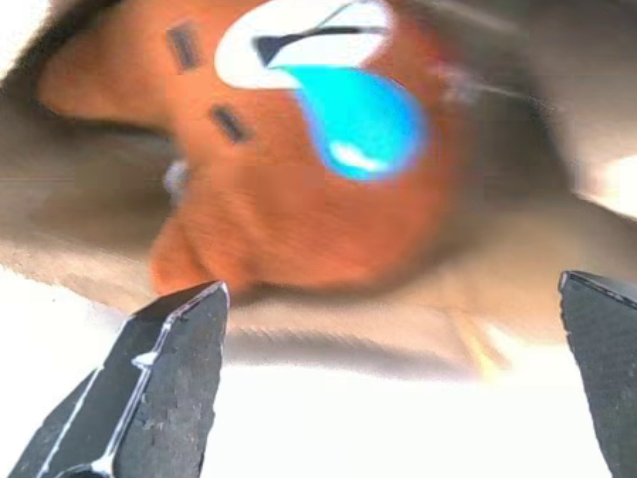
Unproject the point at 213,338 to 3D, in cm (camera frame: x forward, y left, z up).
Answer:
(9.8, 1.8, -1.7)

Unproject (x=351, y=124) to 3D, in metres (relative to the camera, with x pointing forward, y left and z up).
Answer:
(0.140, -0.008, 0.029)

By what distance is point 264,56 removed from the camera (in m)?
0.14

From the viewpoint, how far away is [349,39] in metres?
0.14

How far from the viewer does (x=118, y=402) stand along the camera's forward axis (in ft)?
0.21

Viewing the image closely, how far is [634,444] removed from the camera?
0.08 metres

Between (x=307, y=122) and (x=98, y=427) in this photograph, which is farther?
(x=307, y=122)

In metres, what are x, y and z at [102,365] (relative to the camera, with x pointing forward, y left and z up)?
(0.071, 0.027, -0.016)

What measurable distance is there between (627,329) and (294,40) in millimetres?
103

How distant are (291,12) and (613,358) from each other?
0.11 m

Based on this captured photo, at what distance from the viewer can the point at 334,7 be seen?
14.2cm

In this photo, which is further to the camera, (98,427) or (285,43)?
(285,43)

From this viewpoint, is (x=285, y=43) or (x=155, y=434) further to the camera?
(x=285, y=43)

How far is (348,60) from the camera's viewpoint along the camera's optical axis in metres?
0.14

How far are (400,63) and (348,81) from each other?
0.01 meters

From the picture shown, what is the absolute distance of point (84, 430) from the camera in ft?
0.20

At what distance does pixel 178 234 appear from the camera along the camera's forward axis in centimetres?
14.7

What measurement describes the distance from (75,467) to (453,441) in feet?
0.35

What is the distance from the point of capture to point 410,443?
0.14 meters
